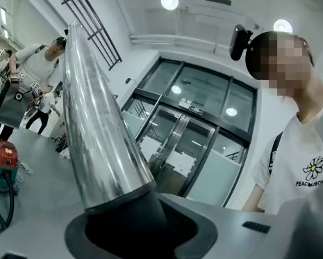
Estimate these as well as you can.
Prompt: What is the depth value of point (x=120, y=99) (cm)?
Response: 289.5cm

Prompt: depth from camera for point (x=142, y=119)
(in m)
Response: 2.945m

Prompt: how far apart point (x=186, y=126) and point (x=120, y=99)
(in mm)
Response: 1990mm

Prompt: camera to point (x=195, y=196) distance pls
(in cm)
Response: 211.6cm

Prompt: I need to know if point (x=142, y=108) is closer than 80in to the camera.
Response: No

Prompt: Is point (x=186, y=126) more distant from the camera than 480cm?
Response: No

